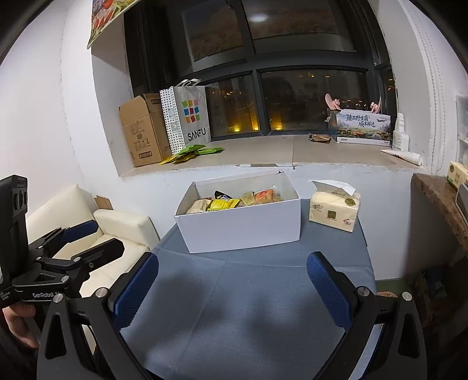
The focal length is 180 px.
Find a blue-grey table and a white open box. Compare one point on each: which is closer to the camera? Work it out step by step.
Blue-grey table: pixel (243, 307), depth ≈ 29.0 cm
White open box: pixel (243, 228), depth ≈ 39.6 cm
Comparison: 29.0 < 39.6
Answer: blue-grey table
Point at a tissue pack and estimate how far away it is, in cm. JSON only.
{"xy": [335, 210], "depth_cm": 39.3}
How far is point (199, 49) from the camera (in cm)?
93.0
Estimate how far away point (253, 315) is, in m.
0.271
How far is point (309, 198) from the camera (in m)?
0.572
